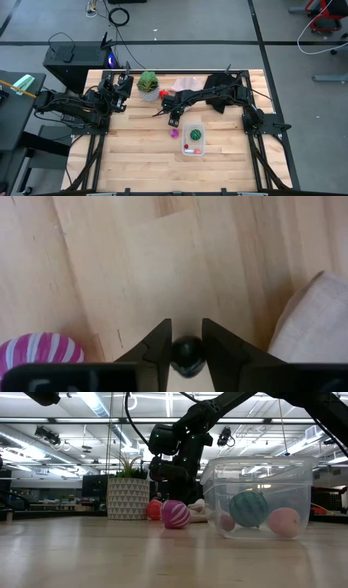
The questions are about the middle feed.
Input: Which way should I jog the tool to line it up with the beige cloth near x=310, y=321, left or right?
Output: The beige cloth near x=310, y=321 lies to the gripper's right.
